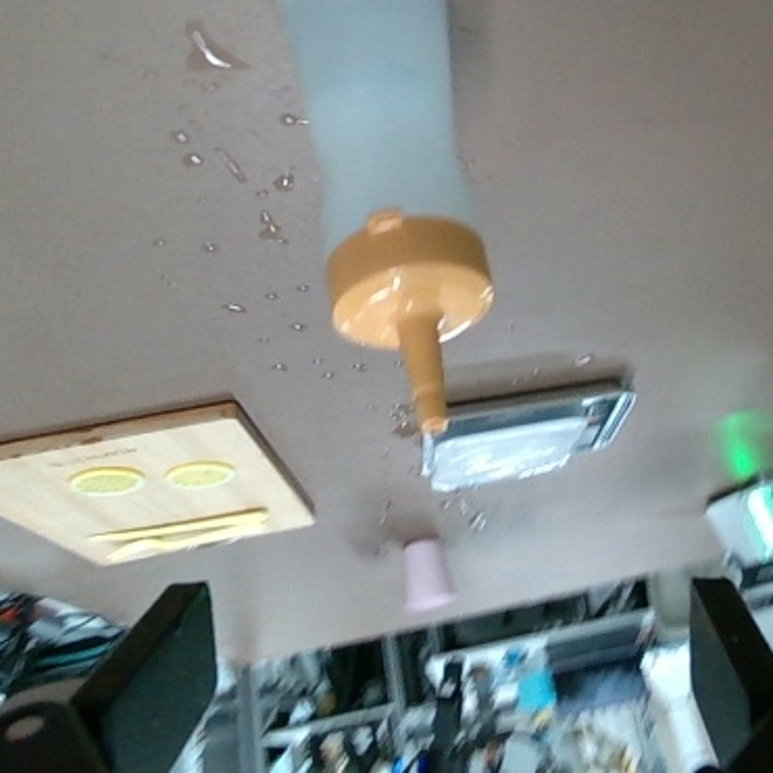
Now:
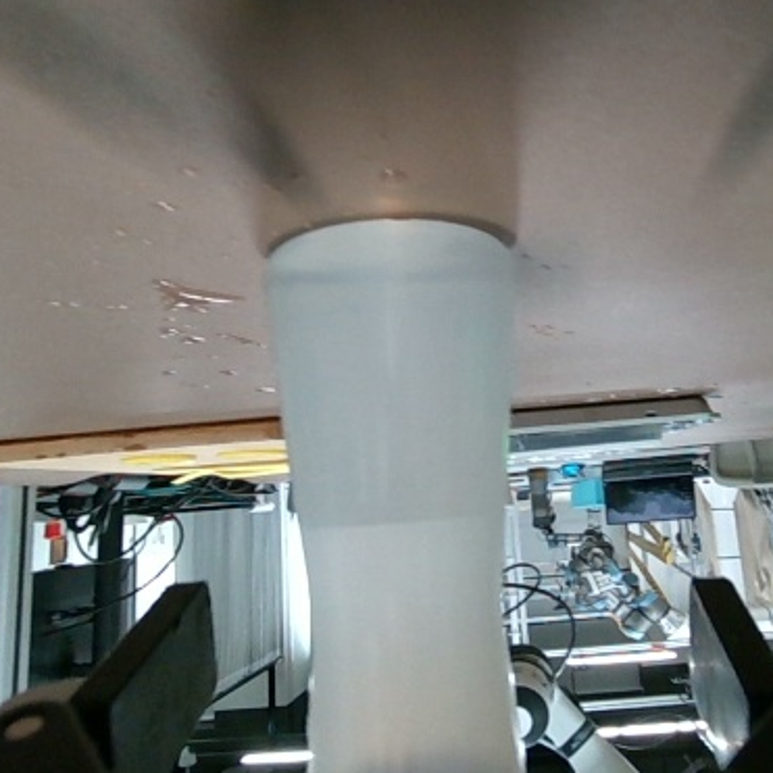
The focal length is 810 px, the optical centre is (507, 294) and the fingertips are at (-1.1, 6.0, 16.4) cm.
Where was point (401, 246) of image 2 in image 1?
out of view
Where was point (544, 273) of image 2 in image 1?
[465, 42]
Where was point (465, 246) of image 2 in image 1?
out of view
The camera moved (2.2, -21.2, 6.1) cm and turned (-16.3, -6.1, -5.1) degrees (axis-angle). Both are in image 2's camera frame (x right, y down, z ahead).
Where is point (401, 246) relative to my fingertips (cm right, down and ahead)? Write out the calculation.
Same point in image 1: out of view, so can't triangulate
Estimated depth ≈ 20.2 cm
Right of the camera = (x − centre x) × depth / focal length = (401 − 507) × 20.2 / 810 = -2.6 cm
Down from the camera = (y − centre y) × depth / focal length = (246 − 294) × 20.2 / 810 = -1.2 cm
From the fingertips = (right, down, depth) − fingertips = (-2.6, -1.2, 20.2) − (-1.1, 6.0, 16.4) = (-1.5, -7.2, 3.8) cm
Would the fingertips close on that exact spot? no
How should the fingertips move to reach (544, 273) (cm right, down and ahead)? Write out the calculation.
Same point in image 1: (465, 42)
Lens distortion: small
Corrected for the turn = (465, 42) rotated by (16.3, 6.1, 5.1) degrees = (589, -244)
Disparity in y = -244 − 273 = -517 px
Pixels from centre = -244 − 294 = -538 px
Depth = (focal length × move down − pixels from centre × move ahead) / disparity = (810 × (-21.2) − (-538) × 6.1) / (-517) = (-17172 − (-3281.8)) / (-517) = -13890.2 / (-517) = 26.9 cm
Right of the camera = (x − centre x) × depth / focal length = (544 − 507) × 26.9 / 810 = 1.2 cm
Down from the camera = (y − centre y) × depth / focal length = (273 − 294) × 26.9 / 810 = -0.7 cm
From the fingertips = (right, down, depth) − fingertips = (1.2, -0.7, 26.9) − (-1.1, 6.0, 16.4) = (2.3, -6.7, 10.5) cm
Would the fingertips close on that exact spot? no
